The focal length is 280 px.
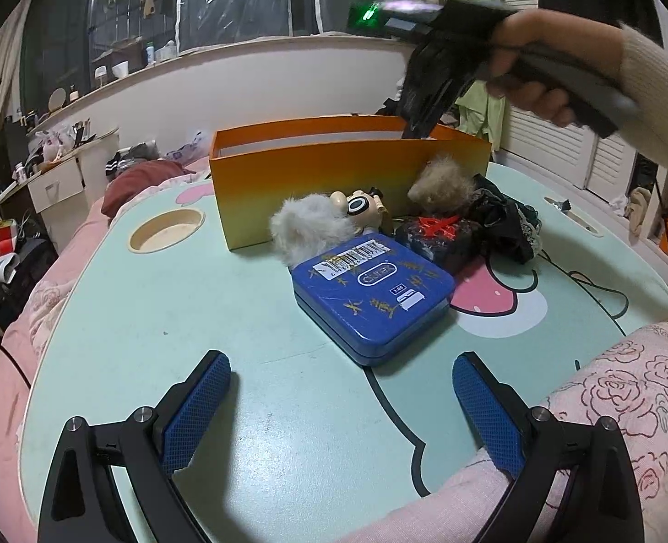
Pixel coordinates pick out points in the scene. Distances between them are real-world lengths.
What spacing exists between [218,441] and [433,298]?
0.117 metres

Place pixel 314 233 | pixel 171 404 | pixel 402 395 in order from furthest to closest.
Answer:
pixel 314 233 > pixel 402 395 > pixel 171 404

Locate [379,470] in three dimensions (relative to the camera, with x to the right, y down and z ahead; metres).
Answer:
(0.016, 0.074, 0.084)

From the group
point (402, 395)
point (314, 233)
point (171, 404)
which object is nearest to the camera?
point (171, 404)

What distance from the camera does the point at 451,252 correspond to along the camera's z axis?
0.518 ft

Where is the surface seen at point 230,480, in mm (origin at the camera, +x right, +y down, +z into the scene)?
(-41, 80, 81)

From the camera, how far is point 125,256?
20.6 centimetres

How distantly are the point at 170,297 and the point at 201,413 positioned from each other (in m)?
0.107

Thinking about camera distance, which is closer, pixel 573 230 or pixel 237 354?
pixel 237 354

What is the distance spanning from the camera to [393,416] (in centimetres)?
10.3

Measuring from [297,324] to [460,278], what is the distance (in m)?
0.108

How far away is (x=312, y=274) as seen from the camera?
139 mm

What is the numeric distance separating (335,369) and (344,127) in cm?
25.6

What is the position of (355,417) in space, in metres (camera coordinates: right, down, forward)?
(0.009, 0.060, 0.104)

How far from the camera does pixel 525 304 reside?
0.148 meters

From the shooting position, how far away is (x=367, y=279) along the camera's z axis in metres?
0.135

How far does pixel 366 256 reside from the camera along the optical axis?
0.486 feet

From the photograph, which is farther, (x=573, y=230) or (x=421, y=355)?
(x=573, y=230)

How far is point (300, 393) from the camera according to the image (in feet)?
0.376

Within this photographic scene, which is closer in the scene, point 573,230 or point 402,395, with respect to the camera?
point 402,395

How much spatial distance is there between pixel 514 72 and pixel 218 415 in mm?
257

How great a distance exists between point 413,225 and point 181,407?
15.3 centimetres

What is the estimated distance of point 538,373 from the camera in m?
0.107
